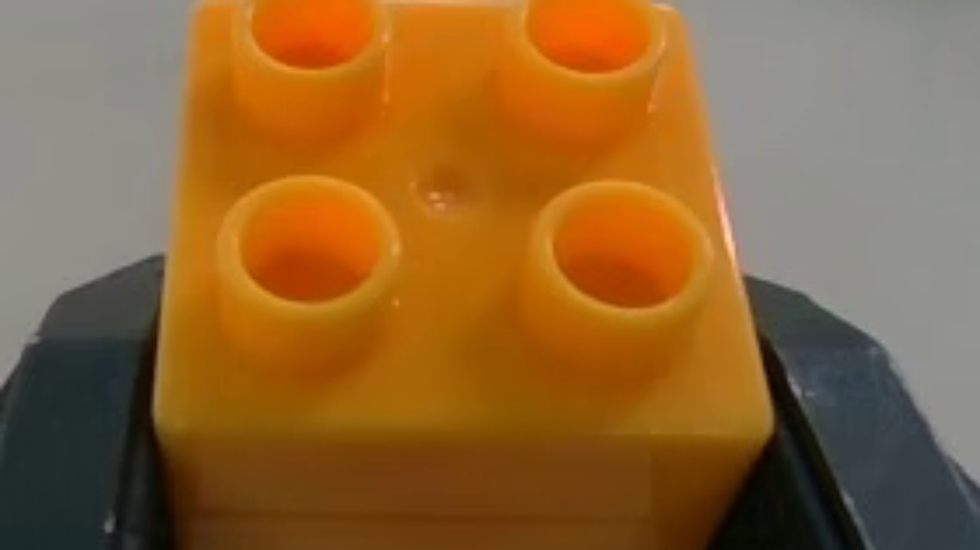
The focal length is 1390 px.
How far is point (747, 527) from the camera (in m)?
0.075
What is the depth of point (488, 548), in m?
0.081
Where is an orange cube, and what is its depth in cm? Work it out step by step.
Pixel: (467, 418)
Edges: (162, 329), (754, 329)
Span in the image = 754 - 162 = 592 px
Real span ≈ 3.3 cm
Distance = focal length · real span / span in the image = 1390 · 3.3 / 592 = 7.7 cm
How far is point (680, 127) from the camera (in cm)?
8.5
